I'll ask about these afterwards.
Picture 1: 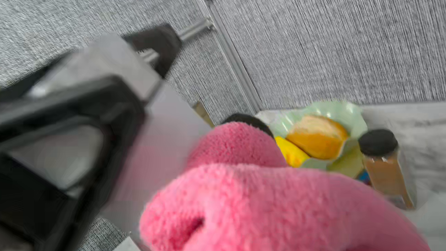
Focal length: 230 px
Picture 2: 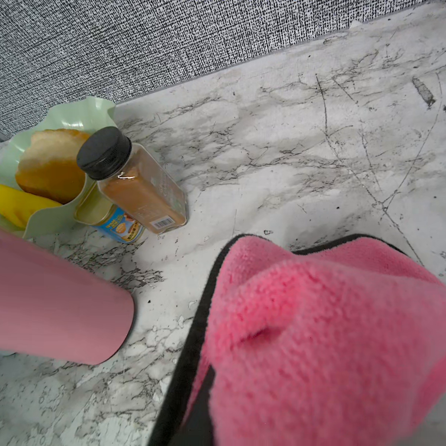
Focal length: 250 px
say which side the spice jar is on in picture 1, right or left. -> right
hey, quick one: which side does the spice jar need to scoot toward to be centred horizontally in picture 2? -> right
